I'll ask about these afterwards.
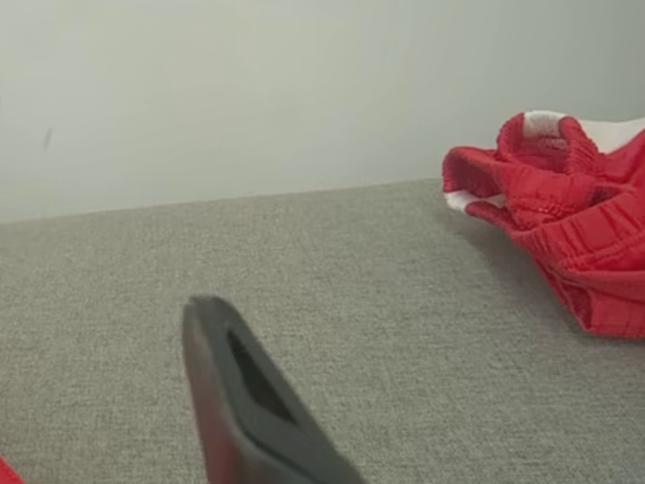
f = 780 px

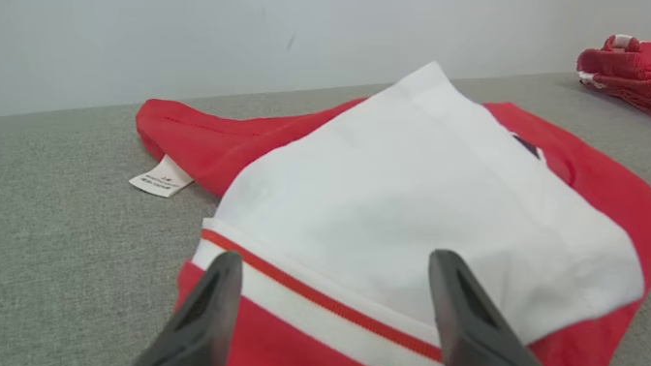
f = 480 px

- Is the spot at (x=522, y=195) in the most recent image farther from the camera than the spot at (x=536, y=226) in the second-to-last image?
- no
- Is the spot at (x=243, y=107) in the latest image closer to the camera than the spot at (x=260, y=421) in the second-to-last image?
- no
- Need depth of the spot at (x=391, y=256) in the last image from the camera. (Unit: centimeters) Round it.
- 14 cm
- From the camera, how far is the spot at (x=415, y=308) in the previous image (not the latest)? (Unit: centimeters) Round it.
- 32 cm
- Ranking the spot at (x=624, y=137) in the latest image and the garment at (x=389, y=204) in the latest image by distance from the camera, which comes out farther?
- the spot at (x=624, y=137) in the latest image
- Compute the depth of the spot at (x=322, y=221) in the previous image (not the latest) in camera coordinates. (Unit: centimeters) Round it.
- 40 cm
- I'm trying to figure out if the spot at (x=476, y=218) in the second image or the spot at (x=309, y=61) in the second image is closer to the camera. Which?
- the spot at (x=476, y=218) in the second image
